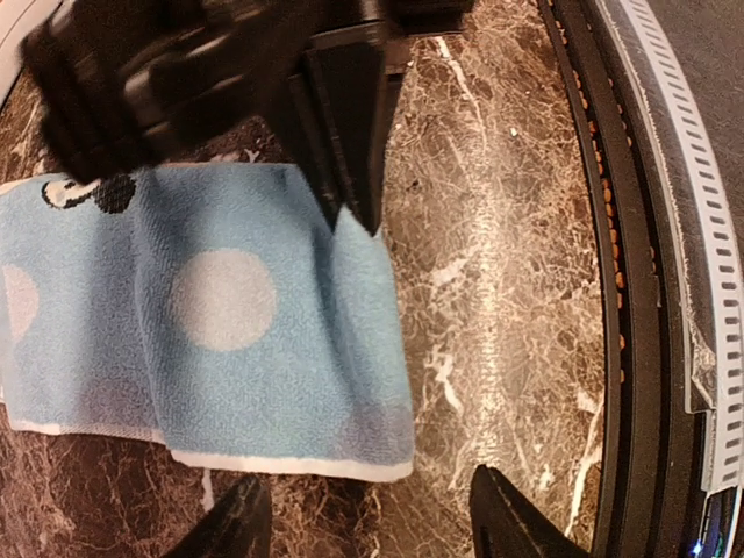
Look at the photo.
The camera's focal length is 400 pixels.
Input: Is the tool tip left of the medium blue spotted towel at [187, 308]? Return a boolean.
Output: false
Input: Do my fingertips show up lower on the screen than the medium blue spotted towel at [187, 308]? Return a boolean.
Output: true
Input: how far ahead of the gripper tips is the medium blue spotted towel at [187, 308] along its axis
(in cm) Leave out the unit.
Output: 7.2
